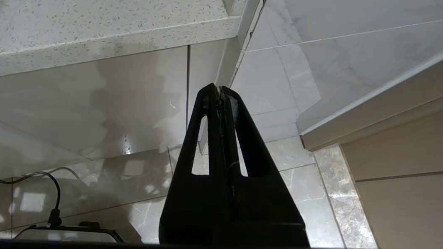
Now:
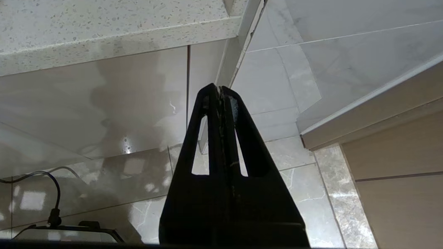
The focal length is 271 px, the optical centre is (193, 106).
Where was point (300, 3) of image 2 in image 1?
[299, 2]
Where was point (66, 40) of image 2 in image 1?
[67, 39]
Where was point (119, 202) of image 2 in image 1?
[119, 203]
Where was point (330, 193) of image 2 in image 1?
[330, 193]
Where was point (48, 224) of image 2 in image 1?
[48, 224]
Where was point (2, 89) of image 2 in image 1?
[3, 89]
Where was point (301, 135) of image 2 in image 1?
[301, 136]
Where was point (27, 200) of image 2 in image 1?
[27, 201]
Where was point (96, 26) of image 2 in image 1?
[96, 26]
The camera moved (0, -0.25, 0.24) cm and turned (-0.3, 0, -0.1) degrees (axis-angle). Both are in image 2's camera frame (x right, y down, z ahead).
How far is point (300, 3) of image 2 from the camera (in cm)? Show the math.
In image 1: (299, 2)
Lens distortion: small
With the camera's turn undone = (299, 2) rotated by (0.3, 0, 0.1) degrees = (299, 1)
Disparity in y = 1 - 3 = -2 px, too small to triangulate
Depth ≈ 24.4 cm
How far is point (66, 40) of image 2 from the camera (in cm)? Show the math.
In image 1: (67, 39)
Lens distortion: small
With the camera's turn undone = (67, 39) rotated by (0.3, 0, 0.1) degrees = (67, 37)
Disparity in y = 37 - 40 = -3 px, too small to triangulate
Depth ≈ 26.1 cm
